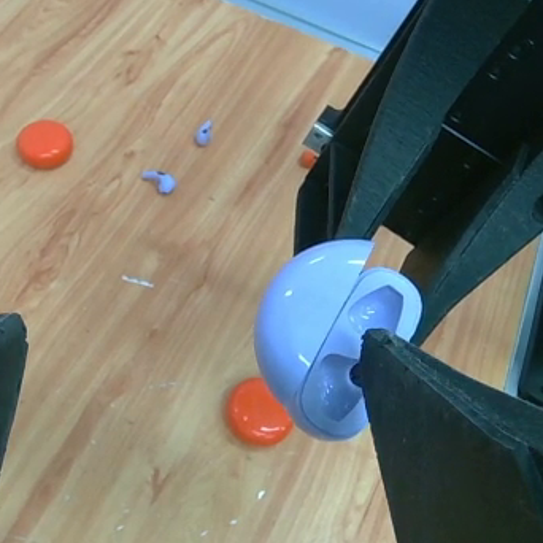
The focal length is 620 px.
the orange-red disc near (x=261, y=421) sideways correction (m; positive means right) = 0.05
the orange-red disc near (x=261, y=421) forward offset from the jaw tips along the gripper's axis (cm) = 11
